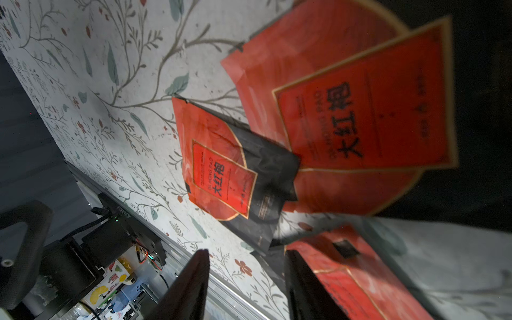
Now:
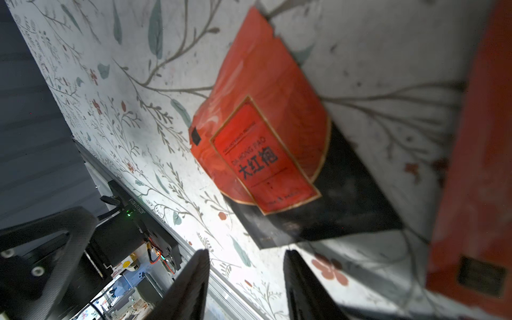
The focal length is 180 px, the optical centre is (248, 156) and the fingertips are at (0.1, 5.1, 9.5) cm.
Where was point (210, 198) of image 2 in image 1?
[169, 186]
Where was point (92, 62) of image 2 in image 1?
[74, 91]
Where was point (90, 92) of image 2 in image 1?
[75, 115]
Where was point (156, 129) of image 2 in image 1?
[125, 138]
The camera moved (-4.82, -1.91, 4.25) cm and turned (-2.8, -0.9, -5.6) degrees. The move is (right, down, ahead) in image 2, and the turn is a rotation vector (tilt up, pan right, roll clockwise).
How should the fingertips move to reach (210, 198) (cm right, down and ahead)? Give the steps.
Same point in image 1: (169, 186)
Lens distortion: small
With the camera's turn undone = (169, 186) rotated by (2.8, 0.9, 5.6) degrees = (171, 169)
Disparity in x = 171 - 210 = -39 px
Pixels from centre = 171 - 248 = -77 px
Depth = (focal length * move right - pixels from centre * move ahead) / disparity = (180 * (-4.82) - (-77) * 4.25) / (-39) = (-867.6 - (-327.25)) / (-39) = -540.35 / (-39) = 13.9 cm
Right of the camera: about -2.9 cm
Down from the camera: about 3.0 cm
From the fingertips = (right, down, depth) - fingertips = (-2.9, 3.0, 13.9) - (0.1, 5.1, 9.5) = (-3.0, -2.1, 4.4) cm
Is that point where the fingertips would close? no
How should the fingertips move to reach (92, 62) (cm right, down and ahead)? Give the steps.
Same point in image 1: (74, 91)
Lens distortion: small
With the camera's turn undone = (74, 91) rotated by (2.8, 0.9, 5.6) degrees = (83, 65)
Disparity in x = 83 - 92 = -9 px, too small to triangulate
Depth: about 16.9 cm
Right of the camera: about -14.6 cm
Down from the camera: about -8.3 cm
From the fingertips = (right, down, depth) - fingertips = (-14.6, -8.3, 16.9) - (0.1, 5.1, 9.5) = (-14.7, -13.4, 7.4) cm
Is that point where the fingertips would close? no
